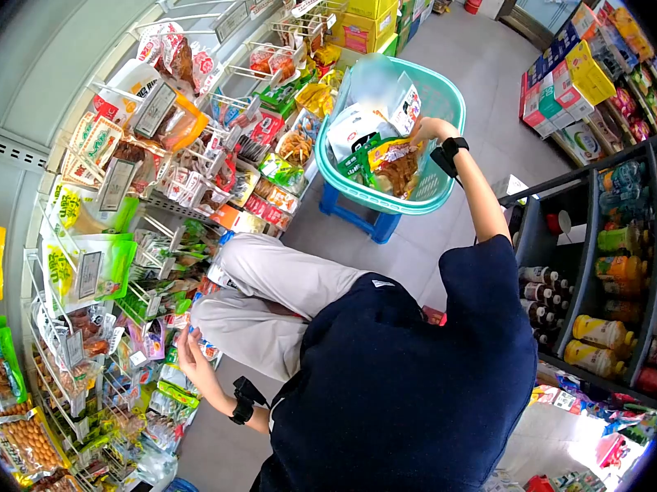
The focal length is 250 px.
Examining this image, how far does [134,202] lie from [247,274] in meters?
0.328

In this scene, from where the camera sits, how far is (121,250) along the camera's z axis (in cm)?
41.4

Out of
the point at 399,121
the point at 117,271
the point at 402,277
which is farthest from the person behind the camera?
the point at 402,277

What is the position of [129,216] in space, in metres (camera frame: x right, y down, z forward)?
(-0.446, -0.065, 0.435)

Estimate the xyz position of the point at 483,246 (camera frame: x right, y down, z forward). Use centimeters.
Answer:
(24.3, 0.1, 34.3)

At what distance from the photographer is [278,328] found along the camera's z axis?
60.6 cm

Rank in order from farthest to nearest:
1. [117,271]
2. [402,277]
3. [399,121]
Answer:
[402,277] > [399,121] > [117,271]

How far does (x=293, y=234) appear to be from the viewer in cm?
114.7

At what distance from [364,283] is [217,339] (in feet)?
1.283

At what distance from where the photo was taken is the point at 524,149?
1.165m

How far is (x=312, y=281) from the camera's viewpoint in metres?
0.600

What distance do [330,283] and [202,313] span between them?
33.4 centimetres

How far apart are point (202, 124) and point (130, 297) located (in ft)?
1.741

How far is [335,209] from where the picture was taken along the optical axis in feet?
3.693

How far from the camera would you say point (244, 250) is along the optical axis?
604 millimetres

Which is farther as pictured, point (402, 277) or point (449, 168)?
point (402, 277)

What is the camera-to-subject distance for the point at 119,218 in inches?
15.45

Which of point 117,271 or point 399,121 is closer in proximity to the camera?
point 117,271

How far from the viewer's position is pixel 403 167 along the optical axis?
656mm

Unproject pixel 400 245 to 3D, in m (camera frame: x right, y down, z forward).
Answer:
(0.351, 0.000, 1.203)

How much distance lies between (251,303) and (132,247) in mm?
378

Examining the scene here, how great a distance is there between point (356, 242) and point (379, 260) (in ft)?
0.442
